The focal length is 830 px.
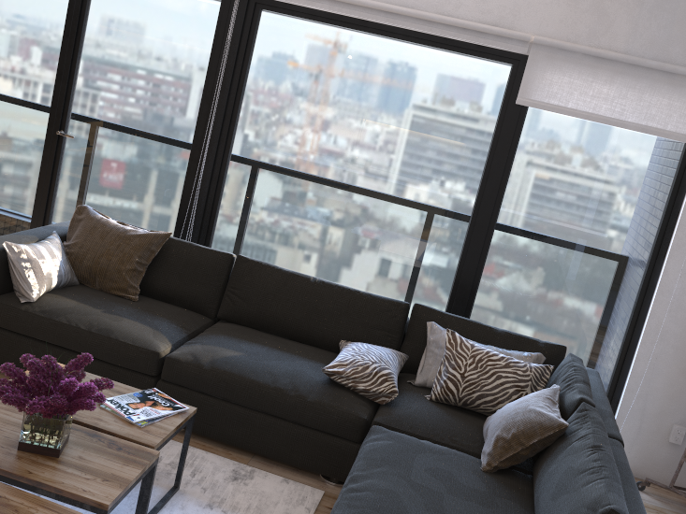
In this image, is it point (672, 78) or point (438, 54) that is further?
point (438, 54)

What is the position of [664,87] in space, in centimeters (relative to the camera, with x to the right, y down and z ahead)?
(162, -86, 425)

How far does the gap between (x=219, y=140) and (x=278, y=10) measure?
0.81m

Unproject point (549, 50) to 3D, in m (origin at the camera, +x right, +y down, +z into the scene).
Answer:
(1.07, -1.07, 4.33)

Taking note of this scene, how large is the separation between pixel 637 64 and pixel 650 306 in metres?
1.26

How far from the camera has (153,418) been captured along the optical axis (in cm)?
301

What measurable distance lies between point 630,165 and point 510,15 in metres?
1.01

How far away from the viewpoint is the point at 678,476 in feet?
14.9

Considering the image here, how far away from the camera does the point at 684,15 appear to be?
13.8 ft

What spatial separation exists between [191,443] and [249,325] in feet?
2.63

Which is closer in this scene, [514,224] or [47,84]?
[514,224]

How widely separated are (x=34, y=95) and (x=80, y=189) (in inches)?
25.1

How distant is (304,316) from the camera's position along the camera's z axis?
4.25 metres

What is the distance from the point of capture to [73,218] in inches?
174

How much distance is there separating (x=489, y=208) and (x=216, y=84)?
5.60 feet

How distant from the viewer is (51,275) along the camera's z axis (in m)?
3.97

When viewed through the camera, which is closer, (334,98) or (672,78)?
(672,78)

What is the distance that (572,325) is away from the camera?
462 cm

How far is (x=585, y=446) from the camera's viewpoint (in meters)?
2.96

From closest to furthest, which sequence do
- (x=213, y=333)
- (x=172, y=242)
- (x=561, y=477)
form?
(x=561, y=477)
(x=213, y=333)
(x=172, y=242)

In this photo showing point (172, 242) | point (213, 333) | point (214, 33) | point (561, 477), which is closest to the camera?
point (561, 477)

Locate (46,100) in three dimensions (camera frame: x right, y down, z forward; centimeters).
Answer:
(-182, -96, 500)

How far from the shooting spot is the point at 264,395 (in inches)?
143
